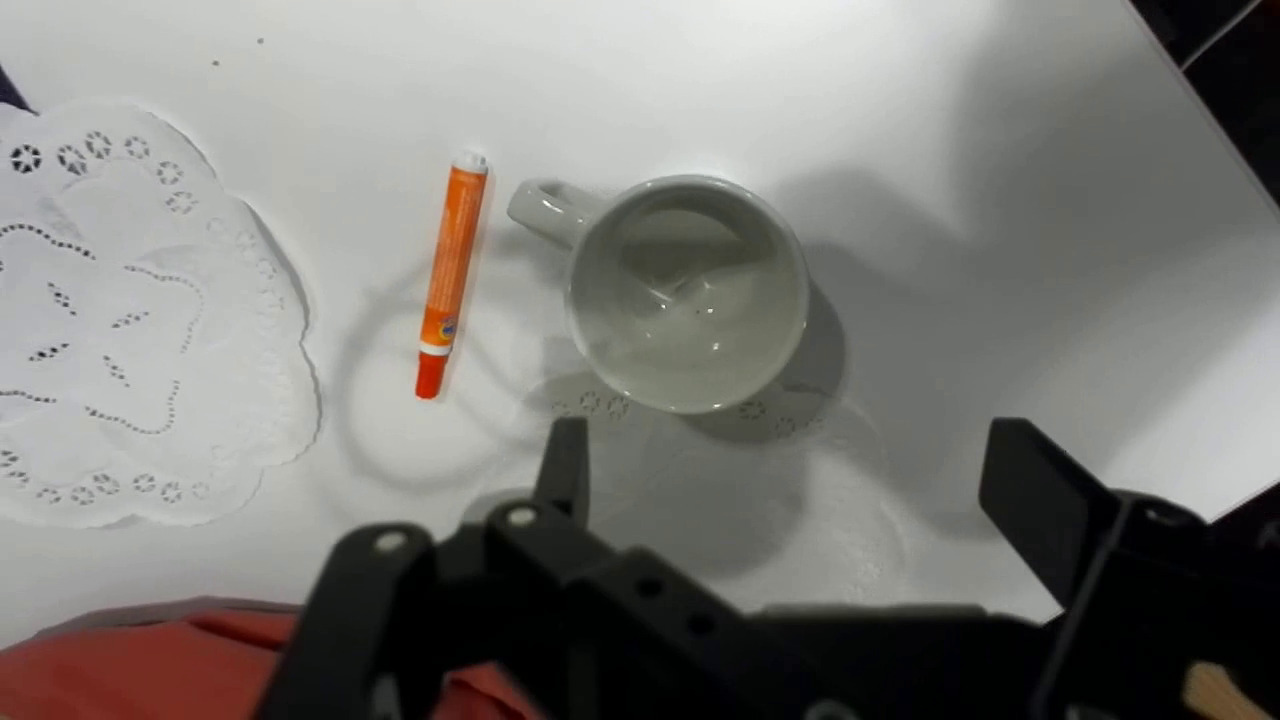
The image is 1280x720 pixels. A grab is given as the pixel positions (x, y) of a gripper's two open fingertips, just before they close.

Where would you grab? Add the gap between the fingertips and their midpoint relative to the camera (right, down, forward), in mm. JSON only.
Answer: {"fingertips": [[415, 271], [486, 291]], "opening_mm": 38, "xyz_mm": [-100, -42, 379]}

